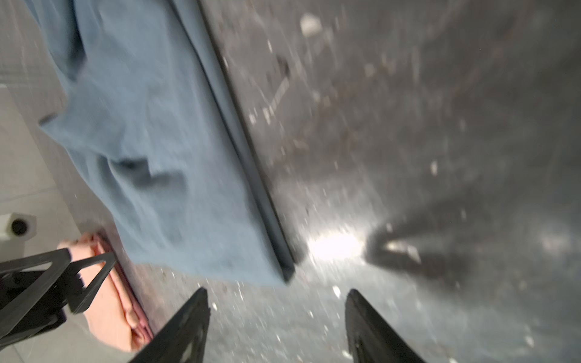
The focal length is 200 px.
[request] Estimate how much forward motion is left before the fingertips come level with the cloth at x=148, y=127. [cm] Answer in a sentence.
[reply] The fingertips would draw level with the cloth at x=148, y=127 after a forward move of 8.1 cm.
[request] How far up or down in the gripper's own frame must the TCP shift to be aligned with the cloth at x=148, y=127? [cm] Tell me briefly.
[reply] Go 5.5 cm up.
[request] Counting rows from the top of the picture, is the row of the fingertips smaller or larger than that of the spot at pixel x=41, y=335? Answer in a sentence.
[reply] The row number is smaller for the fingertips.
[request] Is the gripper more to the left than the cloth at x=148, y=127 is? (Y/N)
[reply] N.
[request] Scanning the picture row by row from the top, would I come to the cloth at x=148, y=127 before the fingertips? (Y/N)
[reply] Y.
